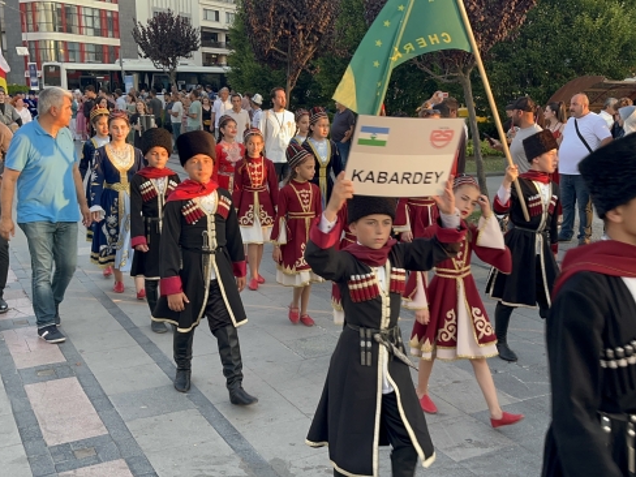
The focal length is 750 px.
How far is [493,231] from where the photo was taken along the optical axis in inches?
186

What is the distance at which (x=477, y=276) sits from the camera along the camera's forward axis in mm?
8793

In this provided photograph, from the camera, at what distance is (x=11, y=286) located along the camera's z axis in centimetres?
886

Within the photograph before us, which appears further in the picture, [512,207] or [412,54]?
[512,207]

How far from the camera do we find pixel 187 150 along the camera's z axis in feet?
17.4

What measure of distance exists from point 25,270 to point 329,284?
392 cm

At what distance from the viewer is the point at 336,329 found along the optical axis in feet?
23.3

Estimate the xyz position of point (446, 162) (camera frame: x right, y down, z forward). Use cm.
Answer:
(61, -36, 351)

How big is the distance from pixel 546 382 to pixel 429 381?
894mm

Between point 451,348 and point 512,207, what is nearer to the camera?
point 451,348

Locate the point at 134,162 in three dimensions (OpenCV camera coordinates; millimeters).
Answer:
(-1951, -813, 8054)

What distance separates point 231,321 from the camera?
533cm

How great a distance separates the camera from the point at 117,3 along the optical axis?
73.1 m

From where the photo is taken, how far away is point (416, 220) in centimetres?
755

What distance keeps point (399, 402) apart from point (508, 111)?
19.1ft

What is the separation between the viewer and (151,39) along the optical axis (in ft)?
116

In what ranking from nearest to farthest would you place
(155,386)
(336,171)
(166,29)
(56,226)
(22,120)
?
1. (155,386)
2. (56,226)
3. (336,171)
4. (22,120)
5. (166,29)

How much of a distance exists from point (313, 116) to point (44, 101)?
324cm

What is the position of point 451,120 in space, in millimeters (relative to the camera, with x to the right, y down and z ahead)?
(610, -538, 3389)

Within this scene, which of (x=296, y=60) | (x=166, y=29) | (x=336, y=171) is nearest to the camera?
(x=336, y=171)

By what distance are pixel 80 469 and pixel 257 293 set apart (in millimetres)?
4127

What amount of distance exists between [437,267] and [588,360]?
273 centimetres

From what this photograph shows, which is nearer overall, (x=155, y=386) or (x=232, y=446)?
(x=232, y=446)
